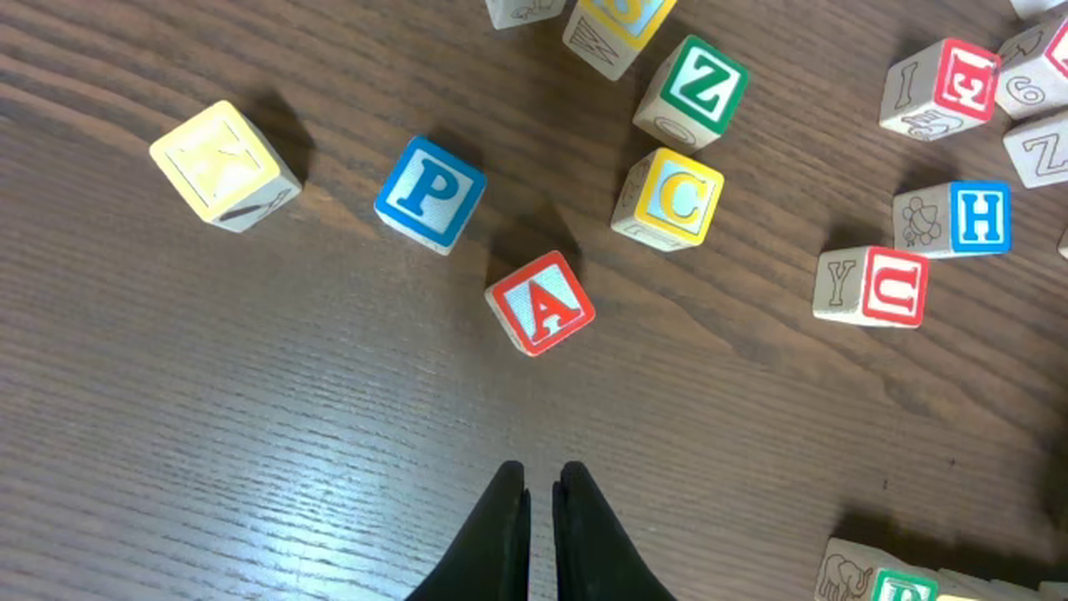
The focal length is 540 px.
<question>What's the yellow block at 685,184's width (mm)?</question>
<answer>The real-world width of the yellow block at 685,184 is close to 30 millimeters.</answer>
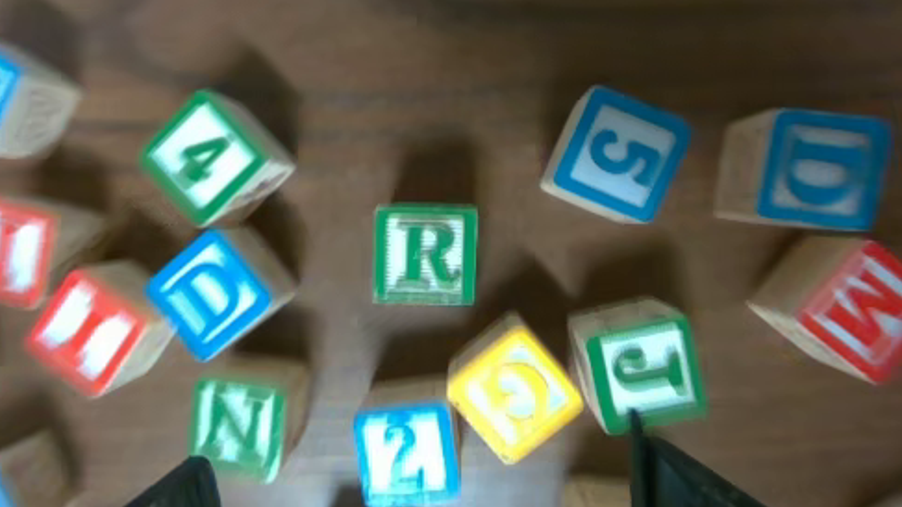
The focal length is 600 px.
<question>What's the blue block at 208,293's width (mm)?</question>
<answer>The real-world width of the blue block at 208,293 is close to 30 millimeters.</answer>
